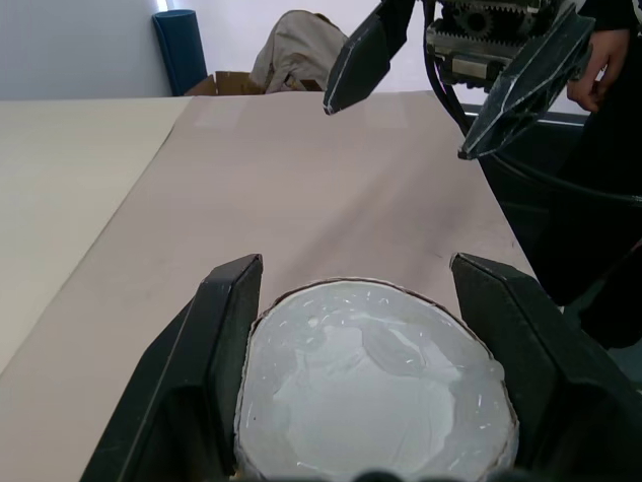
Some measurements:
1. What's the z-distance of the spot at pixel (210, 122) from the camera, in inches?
22.6 in
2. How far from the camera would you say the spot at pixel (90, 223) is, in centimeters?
39.3 cm
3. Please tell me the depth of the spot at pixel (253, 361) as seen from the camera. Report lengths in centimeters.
7.9 cm
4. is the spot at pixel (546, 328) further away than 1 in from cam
Yes
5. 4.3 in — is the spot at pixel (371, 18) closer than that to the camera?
No
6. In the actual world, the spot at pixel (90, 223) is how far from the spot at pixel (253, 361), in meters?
0.383 m
